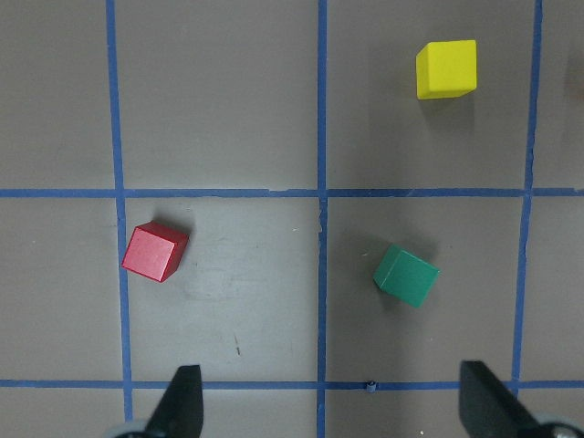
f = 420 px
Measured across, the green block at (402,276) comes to 6.1cm.
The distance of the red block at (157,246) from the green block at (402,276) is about 26.8cm.
